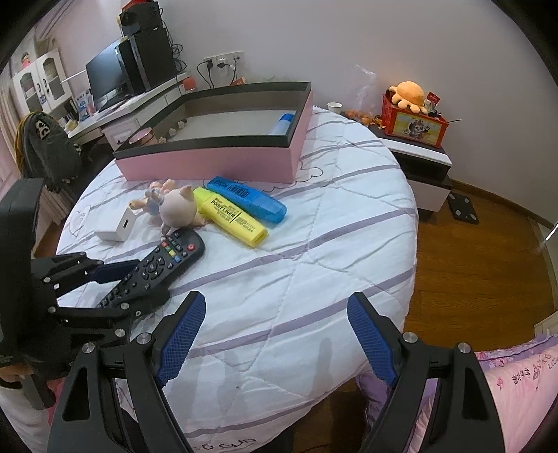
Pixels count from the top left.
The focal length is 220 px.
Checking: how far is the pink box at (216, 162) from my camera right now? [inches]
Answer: 9.1
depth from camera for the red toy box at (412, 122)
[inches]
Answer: 29.6
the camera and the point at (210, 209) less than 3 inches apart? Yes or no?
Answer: No.
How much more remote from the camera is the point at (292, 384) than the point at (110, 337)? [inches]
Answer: 1.1
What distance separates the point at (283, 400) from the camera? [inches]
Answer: 4.5
